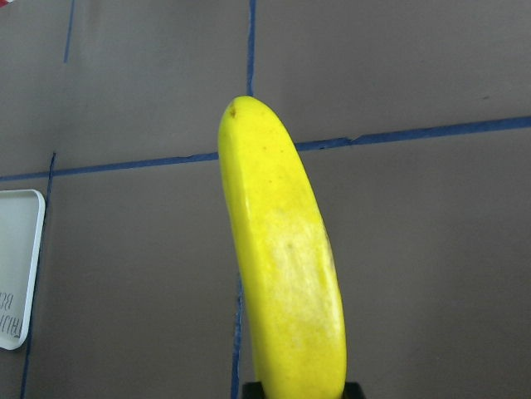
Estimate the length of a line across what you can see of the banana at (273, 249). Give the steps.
True span ≈ 3.3 cm
Edges: (237, 256), (327, 241)
Span in the image = √((327 − 237)² + (256 − 241)²) = 91 px
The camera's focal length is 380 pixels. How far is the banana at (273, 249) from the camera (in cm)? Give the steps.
Distance from the camera = focal length × true span ÷ span in the image = 380 × 3.3 ÷ 91 = 13.8 cm
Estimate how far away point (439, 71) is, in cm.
37.6
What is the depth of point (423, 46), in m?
0.387
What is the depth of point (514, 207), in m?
0.328
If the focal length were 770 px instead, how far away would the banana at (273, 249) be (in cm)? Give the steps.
Distance from the camera = focal length × true span ÷ span in the image = 770 × 3.3 ÷ 91 = 27.9 cm
